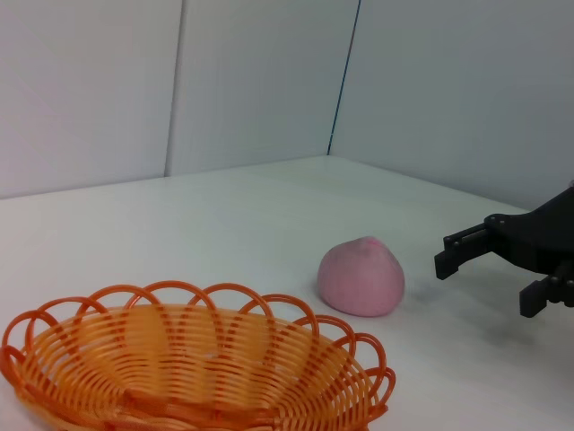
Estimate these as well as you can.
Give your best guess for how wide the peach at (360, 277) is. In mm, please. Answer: Just about 62 millimeters.
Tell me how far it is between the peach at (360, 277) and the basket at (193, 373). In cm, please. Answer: Looks like 14.5 centimeters.
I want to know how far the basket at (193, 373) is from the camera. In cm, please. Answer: 28.3 centimeters.
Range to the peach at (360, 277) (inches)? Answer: The camera is 14.9 inches from the peach at (360, 277).
